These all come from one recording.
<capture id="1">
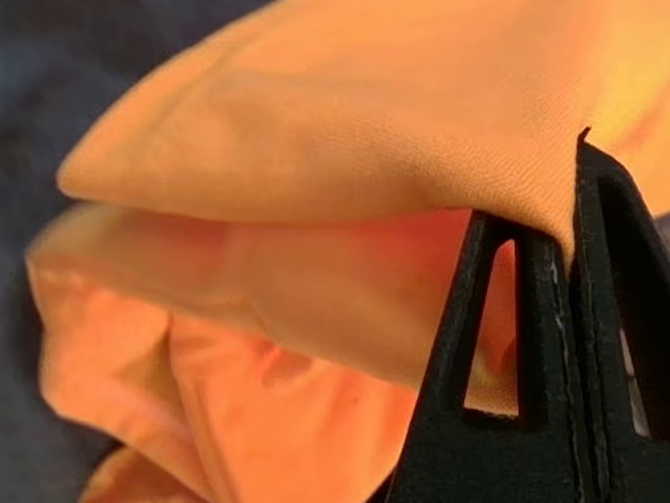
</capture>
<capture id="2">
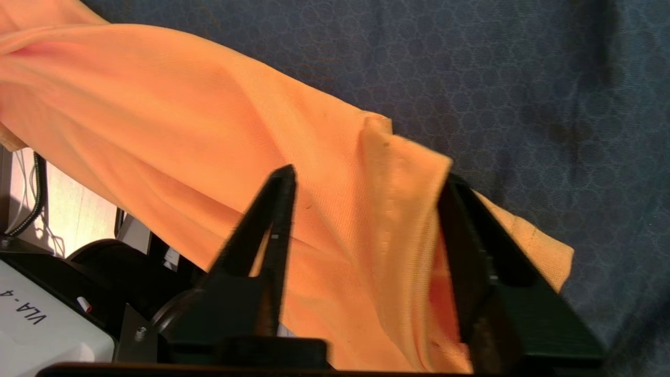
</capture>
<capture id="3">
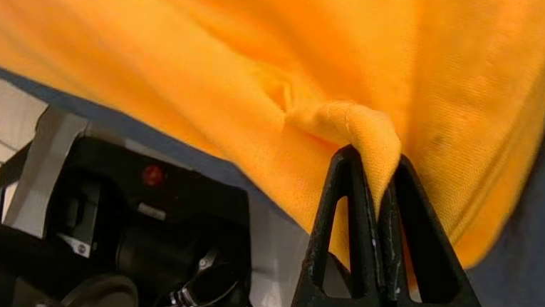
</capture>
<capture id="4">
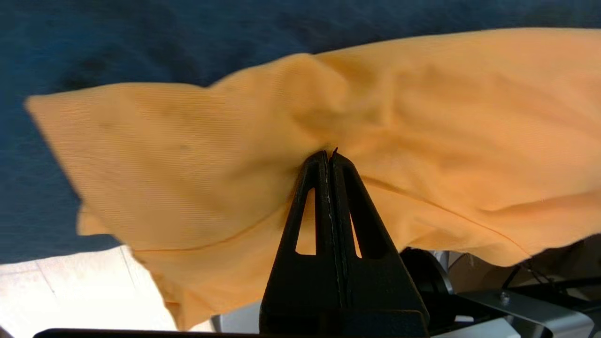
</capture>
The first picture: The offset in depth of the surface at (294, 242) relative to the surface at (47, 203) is -52 millimetres.
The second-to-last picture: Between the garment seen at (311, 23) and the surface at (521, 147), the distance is 84 millimetres.
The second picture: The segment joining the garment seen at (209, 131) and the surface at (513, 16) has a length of 136 millimetres.
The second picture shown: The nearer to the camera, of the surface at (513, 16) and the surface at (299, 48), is the surface at (513, 16).
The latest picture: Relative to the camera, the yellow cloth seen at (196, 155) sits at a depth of 113 millimetres.
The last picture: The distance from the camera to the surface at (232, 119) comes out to 110 millimetres.
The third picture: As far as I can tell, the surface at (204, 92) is 169 millimetres from the camera.
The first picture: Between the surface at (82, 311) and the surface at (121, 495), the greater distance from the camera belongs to the surface at (121, 495).
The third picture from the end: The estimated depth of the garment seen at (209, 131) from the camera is 159 millimetres.
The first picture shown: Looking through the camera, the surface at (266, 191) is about 147 millimetres away.
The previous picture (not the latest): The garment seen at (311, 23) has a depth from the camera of 160 millimetres.
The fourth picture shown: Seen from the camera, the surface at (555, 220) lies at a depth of 168 millimetres.
